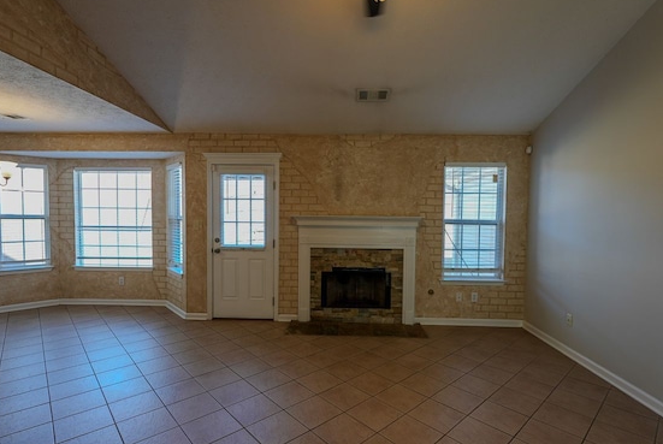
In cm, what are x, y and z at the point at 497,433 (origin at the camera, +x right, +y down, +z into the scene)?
(109, 139, 200)

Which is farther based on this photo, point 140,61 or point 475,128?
point 475,128

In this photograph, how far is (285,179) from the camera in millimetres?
4096

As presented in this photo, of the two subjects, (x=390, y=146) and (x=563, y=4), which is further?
(x=390, y=146)

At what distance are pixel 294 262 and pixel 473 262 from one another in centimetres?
237

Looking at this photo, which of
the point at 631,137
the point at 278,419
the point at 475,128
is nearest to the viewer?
the point at 278,419

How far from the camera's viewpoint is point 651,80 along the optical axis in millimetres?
2377

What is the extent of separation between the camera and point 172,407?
89.7 inches

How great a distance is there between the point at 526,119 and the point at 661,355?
261 cm

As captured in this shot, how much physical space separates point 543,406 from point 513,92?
2.92 m

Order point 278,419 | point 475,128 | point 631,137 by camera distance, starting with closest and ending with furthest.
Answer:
point 278,419
point 631,137
point 475,128

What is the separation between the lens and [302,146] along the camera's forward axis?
4.07 metres

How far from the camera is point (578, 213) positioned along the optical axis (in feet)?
10.1

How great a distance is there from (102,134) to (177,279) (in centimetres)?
212

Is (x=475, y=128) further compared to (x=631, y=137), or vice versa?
(x=475, y=128)

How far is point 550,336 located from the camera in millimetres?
3437

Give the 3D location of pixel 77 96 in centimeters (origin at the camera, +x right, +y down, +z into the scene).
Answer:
(-219, -108, 278)

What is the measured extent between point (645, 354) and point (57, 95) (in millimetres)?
5247

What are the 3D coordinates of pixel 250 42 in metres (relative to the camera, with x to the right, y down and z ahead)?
(-0.70, -1.55, 2.77)

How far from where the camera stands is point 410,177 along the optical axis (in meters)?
4.03

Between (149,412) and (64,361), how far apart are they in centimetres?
146

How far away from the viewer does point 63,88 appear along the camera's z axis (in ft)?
8.51

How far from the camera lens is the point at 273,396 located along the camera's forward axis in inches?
95.2
